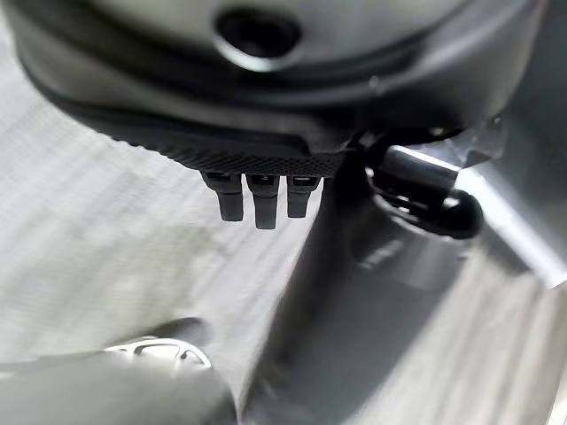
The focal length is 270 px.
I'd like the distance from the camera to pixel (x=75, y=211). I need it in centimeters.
48.3 cm
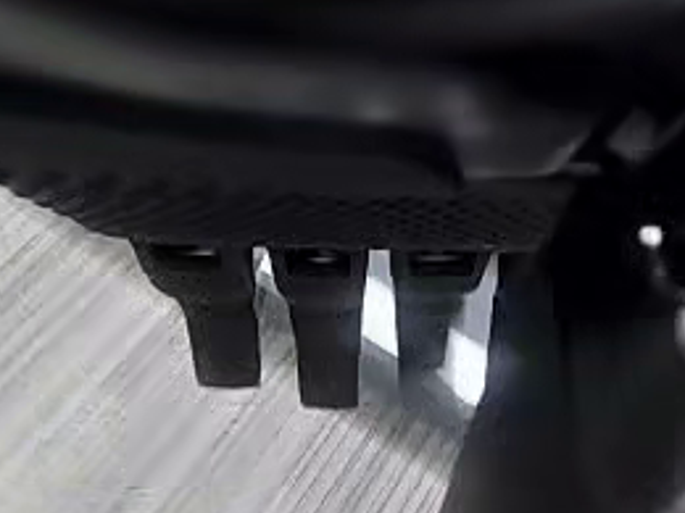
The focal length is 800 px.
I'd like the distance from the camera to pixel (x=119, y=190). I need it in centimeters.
7.6 cm
